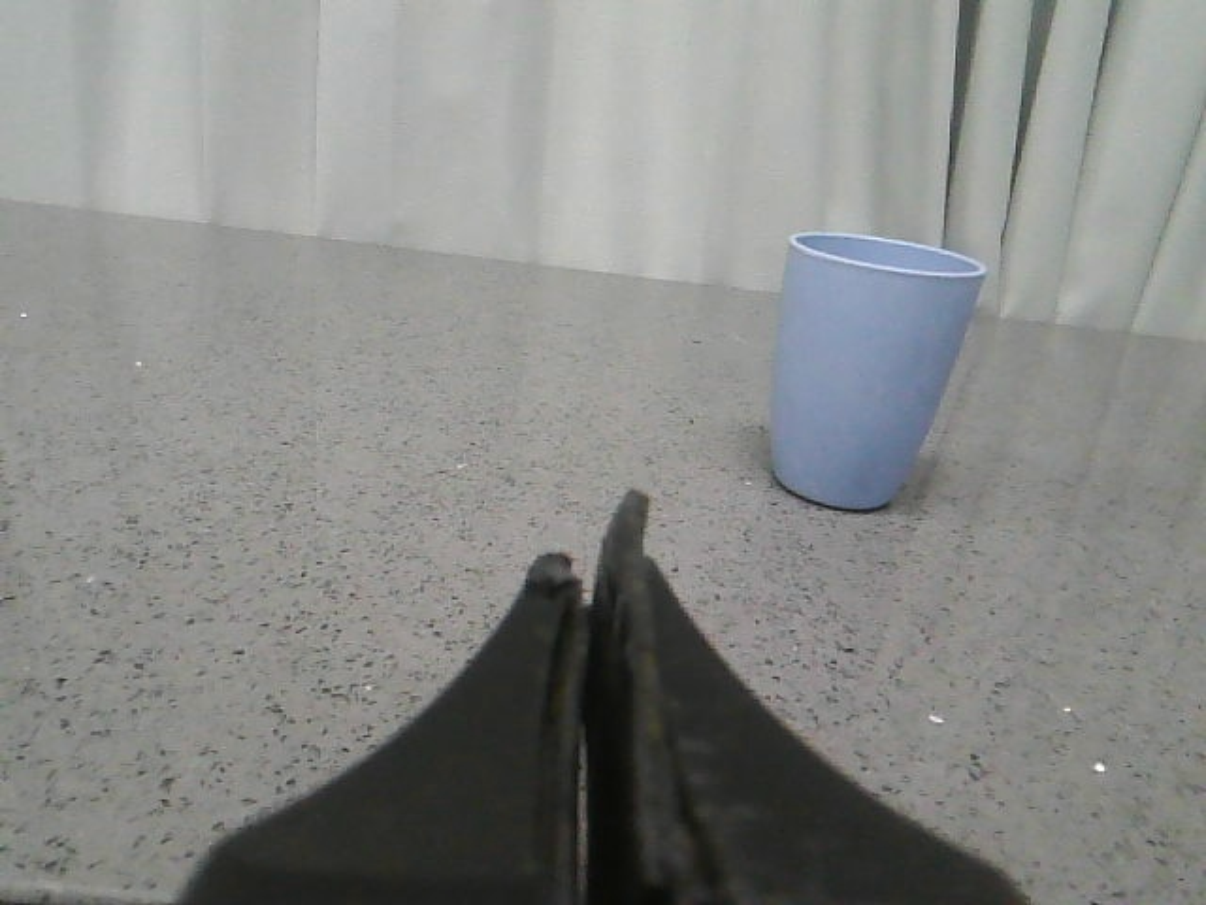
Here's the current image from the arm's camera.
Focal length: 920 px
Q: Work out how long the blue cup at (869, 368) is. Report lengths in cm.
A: 12.2 centimeters.
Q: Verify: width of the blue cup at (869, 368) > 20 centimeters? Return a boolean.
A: False
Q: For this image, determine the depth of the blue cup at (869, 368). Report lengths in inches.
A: 14.2 inches.
